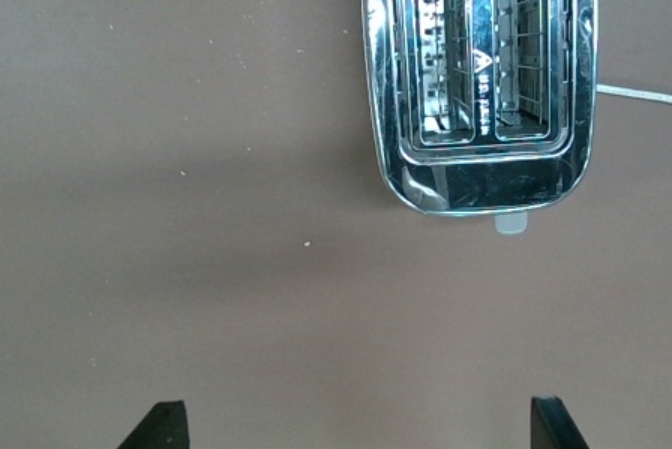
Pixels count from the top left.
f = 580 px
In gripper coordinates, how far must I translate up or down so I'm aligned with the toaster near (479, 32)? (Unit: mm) up by 142
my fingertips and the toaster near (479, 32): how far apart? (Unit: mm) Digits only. 282
